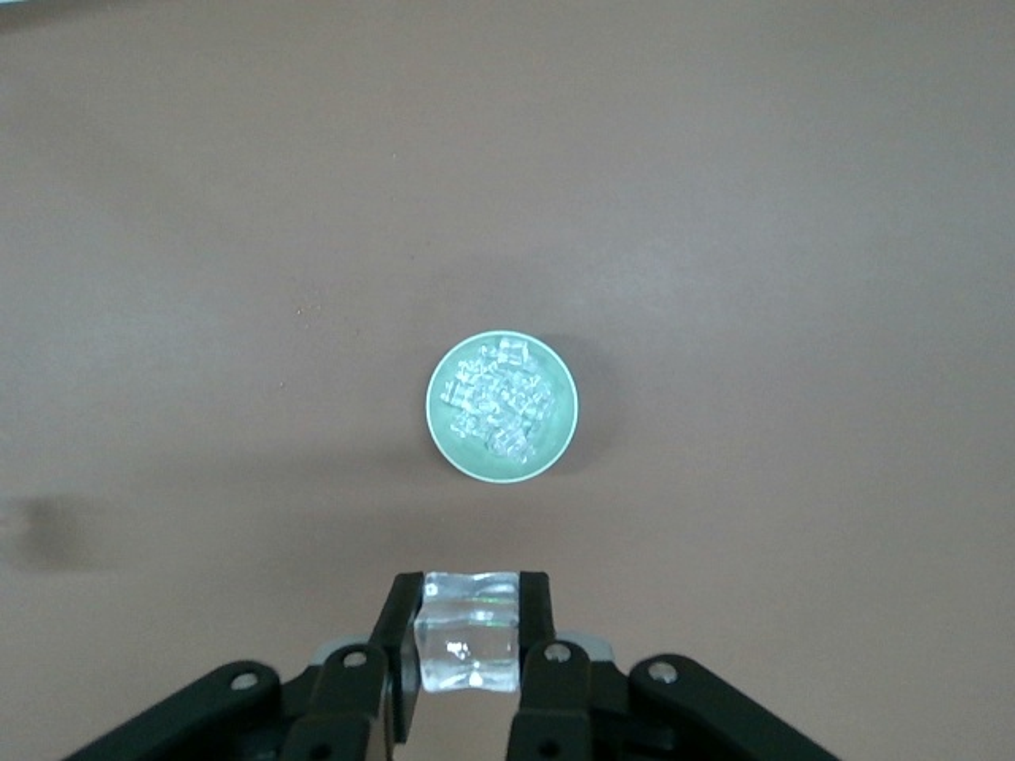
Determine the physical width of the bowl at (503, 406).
Approx. 13.6 cm.
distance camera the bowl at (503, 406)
Approx. 56.7 cm.
